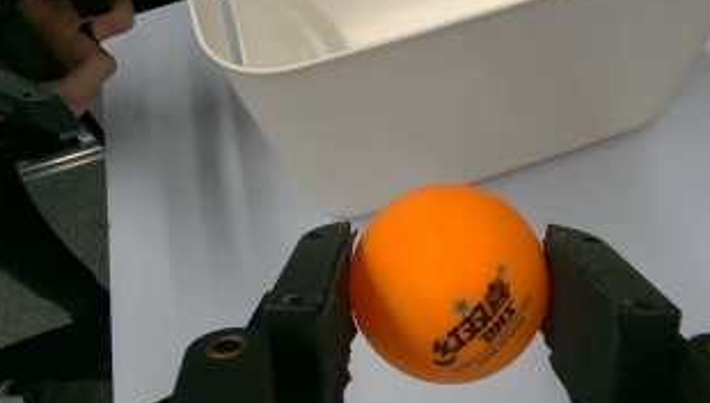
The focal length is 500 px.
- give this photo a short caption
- gripper holding a ball near a bin
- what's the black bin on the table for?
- the bin on the table is actually off-white, not black, and the photo doesn't show what it's for.
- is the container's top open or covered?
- open
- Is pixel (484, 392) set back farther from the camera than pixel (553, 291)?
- Yes
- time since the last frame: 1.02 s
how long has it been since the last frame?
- 1.02 s
